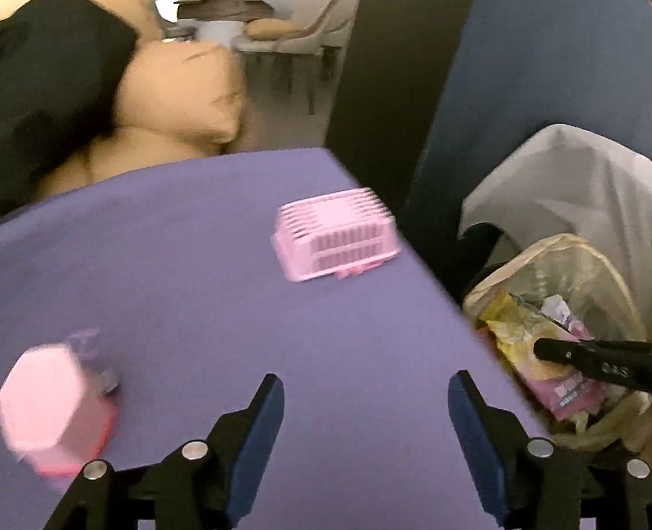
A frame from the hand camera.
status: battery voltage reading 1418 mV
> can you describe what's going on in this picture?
a black gripper is reaching over a purple surface with a pink slotted plastic basket-like thing and a blurry pink object on it. to the right there's a lined bin with wrappers in it, and part of another black arm or tool in front of it. a tan padded seat with a black cushion and some chairs show up in the background.
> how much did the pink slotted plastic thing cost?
can't tell from the photo
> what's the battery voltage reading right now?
the battery voltage is reading 1418 mV.
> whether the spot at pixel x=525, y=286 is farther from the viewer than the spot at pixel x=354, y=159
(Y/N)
N
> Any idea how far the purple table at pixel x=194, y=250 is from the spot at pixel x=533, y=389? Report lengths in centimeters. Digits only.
29.9
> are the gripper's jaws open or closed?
open
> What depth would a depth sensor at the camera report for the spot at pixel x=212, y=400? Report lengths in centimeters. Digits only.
17.3
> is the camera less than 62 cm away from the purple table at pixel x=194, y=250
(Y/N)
Y
